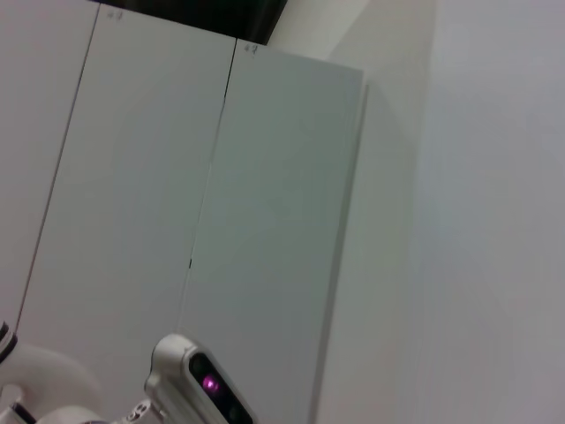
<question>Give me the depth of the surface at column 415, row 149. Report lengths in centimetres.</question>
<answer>99.4 cm.</answer>
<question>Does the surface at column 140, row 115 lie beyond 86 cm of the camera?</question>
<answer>Yes.</answer>
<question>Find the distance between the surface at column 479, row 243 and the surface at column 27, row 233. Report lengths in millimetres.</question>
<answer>975 mm.</answer>
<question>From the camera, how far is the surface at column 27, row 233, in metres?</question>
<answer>1.217 m.</answer>
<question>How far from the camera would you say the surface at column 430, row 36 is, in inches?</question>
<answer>40.1 in.</answer>
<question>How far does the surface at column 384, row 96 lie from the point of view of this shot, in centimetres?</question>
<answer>120.1 cm.</answer>
